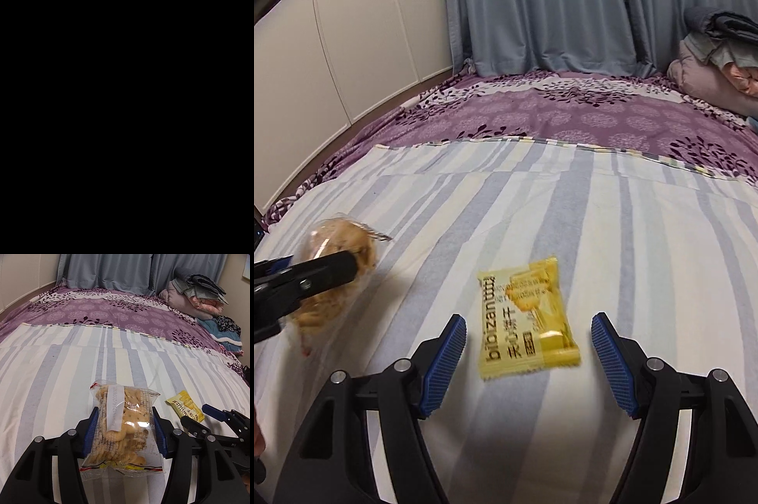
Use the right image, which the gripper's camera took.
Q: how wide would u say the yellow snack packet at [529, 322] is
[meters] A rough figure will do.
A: 0.05 m
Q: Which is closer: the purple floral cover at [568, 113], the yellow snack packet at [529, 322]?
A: The yellow snack packet
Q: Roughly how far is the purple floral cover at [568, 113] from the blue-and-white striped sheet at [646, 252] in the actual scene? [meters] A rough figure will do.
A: 0.53 m
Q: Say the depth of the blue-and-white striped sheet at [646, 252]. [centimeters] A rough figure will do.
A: 17 cm
